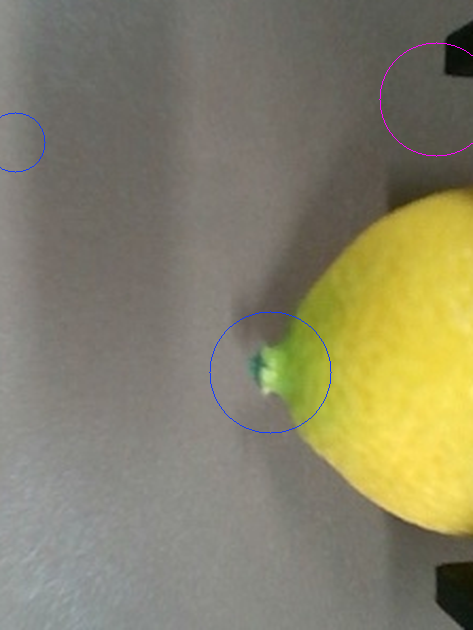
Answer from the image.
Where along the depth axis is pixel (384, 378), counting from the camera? about 131 mm
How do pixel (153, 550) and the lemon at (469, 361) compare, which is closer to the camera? the lemon at (469, 361)
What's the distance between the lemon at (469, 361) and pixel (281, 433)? about 54 mm
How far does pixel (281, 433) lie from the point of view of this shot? about 169 mm
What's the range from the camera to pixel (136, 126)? about 162 mm
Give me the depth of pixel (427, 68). about 175 mm
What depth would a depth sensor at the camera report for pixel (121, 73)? about 162 mm
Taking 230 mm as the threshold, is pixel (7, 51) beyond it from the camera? nope
